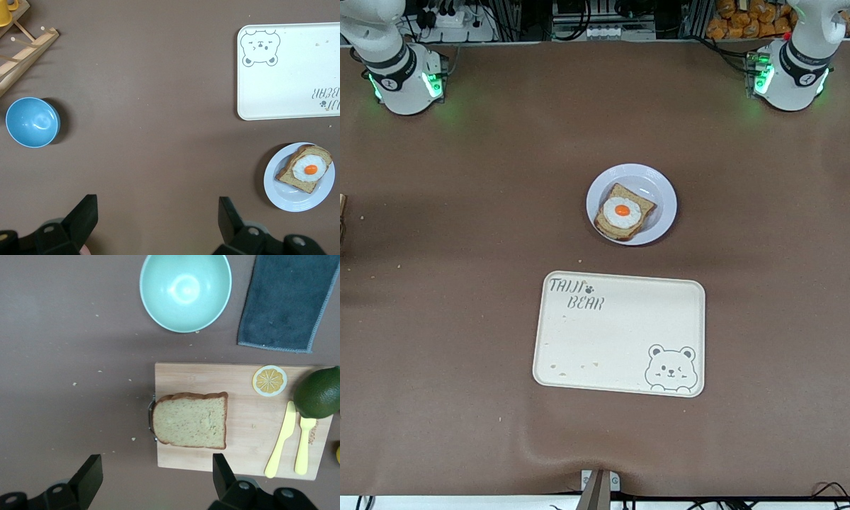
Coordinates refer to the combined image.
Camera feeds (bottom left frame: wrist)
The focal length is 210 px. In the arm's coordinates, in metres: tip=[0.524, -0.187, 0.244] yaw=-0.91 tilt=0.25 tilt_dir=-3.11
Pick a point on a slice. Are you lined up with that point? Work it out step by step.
Slice: pixel (191, 419)
Where the gripper would land: (182, 376)
Offset right in the image ~ 0.019 m
Offset up in the image ~ -0.080 m
Image right, in the arm's axes = (cos(yaw), sin(yaw)) = (cos(-0.91), sin(-0.91)) = (0.614, -0.790)
Image up, in the arm's axes = (-sin(yaw), cos(yaw)) = (0.790, 0.614)
Move = offset right * image right + offset up * image up = 0.019 * (0.614, -0.790) + (-0.080) * (0.790, 0.614) = (-0.052, -0.064) m
Goal = tip + move = (0.524, -0.187) + (-0.052, -0.064) = (0.472, -0.251) m
Length of the move = sqrt((-0.052)**2 + (-0.064)**2) = 0.082 m
Lined up (within 0.02 m)? 0.082 >= 0.02, so no
